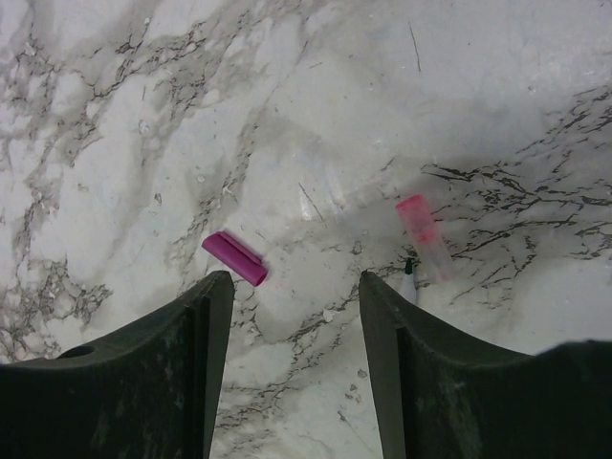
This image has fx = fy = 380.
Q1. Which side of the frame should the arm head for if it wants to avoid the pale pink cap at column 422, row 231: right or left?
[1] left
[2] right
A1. [1] left

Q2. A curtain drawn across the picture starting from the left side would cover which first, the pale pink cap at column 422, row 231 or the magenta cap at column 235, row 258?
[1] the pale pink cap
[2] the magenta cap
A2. [2] the magenta cap

